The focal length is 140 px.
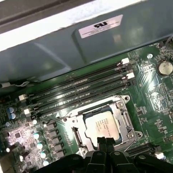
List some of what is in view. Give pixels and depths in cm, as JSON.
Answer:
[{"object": "cpu cover", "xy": [127, 119], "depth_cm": 19.5}]

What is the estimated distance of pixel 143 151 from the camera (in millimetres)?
194

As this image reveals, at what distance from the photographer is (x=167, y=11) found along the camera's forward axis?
0.358 ft

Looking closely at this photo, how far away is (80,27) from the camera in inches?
3.56

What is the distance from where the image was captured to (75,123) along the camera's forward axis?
0.20 meters

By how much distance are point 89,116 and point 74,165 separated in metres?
0.10

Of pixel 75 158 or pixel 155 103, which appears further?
pixel 155 103

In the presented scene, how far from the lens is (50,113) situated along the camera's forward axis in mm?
211

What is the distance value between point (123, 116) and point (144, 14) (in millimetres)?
134

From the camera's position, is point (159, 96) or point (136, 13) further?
point (159, 96)

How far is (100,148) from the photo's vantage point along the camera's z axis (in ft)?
0.42

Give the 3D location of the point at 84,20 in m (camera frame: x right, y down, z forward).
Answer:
(-0.001, -0.028, 0.061)

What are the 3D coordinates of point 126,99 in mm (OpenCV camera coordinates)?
(58, 19, 204)

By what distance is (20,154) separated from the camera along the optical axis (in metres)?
0.21

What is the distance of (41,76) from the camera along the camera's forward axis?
0.20 metres

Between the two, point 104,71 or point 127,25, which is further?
point 104,71

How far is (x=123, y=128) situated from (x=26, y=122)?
0.14 meters

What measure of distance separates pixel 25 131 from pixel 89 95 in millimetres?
108
